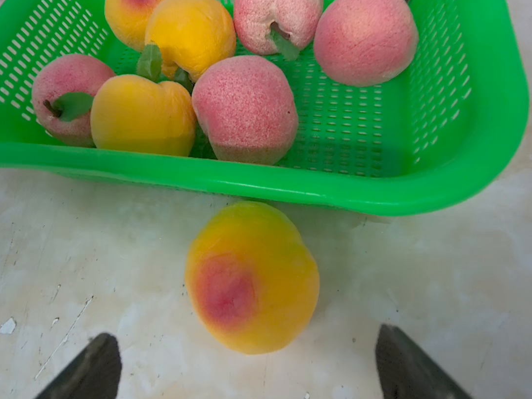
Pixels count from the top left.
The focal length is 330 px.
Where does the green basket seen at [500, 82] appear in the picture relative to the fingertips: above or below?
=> above
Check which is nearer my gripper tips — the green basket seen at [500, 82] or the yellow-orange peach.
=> yellow-orange peach
